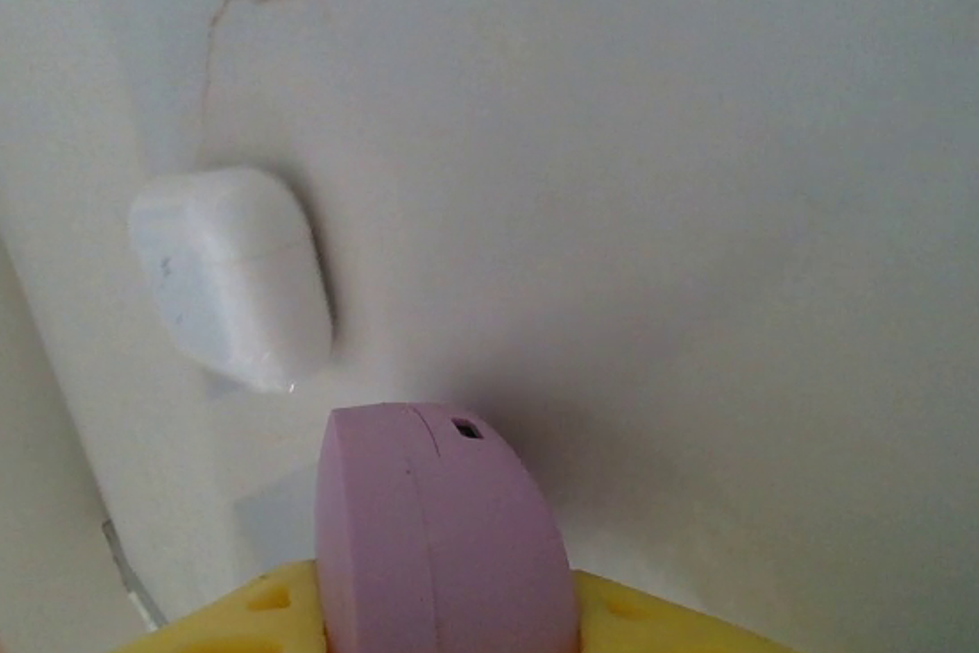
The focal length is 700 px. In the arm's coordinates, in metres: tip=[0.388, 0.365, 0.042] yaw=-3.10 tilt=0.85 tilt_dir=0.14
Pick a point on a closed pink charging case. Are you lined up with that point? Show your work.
Closed pink charging case: pixel (441, 591)
Going straight down, the gripper lands at: (566, 531)
Gap right in the image: about 0.010 m, after correcting for the viewing angle (in raw pixels, the point is left of the landing spot)
Gap up in the image: about 0.020 m, after correcting for the viewing angle (in raw pixels, the point is below the landing spot)
Image right, in the arm's axes = (cos(yaw), sin(yaw)) = (cos(-3.10), sin(-3.10)) = (-0.999, -0.042)
Image up, in the arm's axes = (-sin(yaw), cos(yaw)) = (0.042, -0.999)
Move = gap right * image right + gap up * image up = 0.010 * (-0.999, -0.042) + 0.020 * (0.042, -0.999) = (-0.009, -0.020) m
Target = tip + move = (0.388, 0.365) + (-0.009, -0.020) = (0.379, 0.345) m
Distance to move = sqrt((-0.009)^2 + (-0.020)^2) = 0.022 m
Lined up (within 0.02 m)? 0.022 >= 0.02, so no
